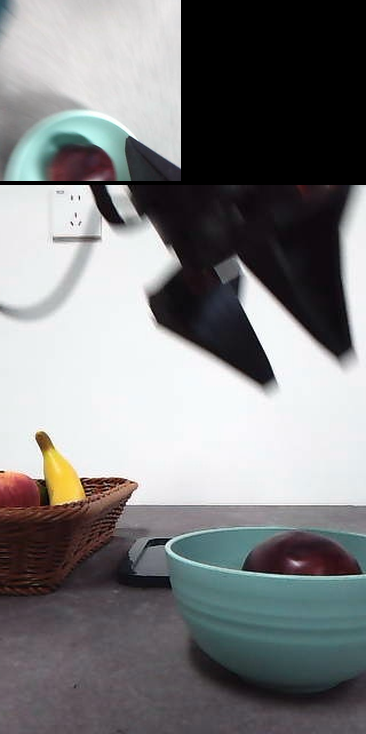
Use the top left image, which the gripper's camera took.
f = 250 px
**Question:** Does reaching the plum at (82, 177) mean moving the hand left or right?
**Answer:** right

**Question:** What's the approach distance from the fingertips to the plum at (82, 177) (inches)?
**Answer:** 2.3in

